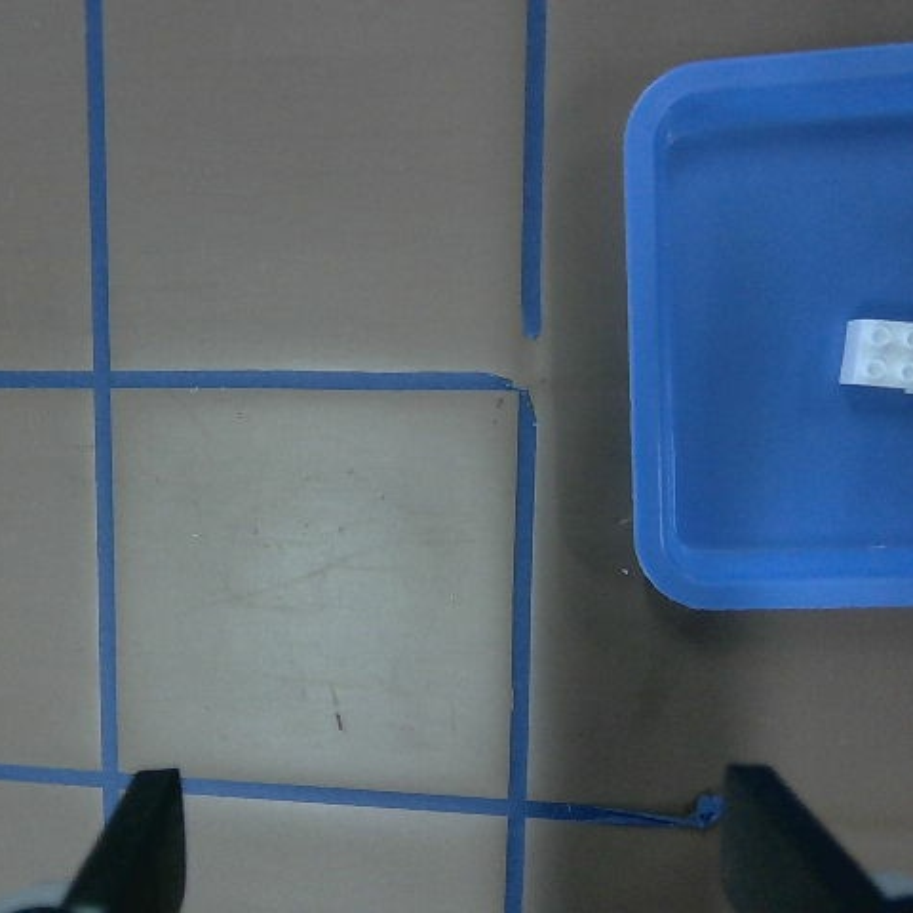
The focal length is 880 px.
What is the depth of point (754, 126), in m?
0.444
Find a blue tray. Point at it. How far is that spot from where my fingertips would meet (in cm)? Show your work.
Where the fingertips would meet: at (457, 776), depth ≈ 16.0 cm
Blue tray: at (809, 191), depth ≈ 44.5 cm
Ahead = object depth - fingertip depth = 44.5 - 16.0 = 28.5 cm
Right of the fingertips ≈ 20.0 cm
Down from the fingertips ≈ -19.3 cm
Distance = sqrt(ahead^2 + right^2 + down^2) = sqrt(28.5^2 + 20.0^2 + (-19.3)^2) = 39.8 cm
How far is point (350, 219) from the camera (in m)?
0.478
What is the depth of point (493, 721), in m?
0.495
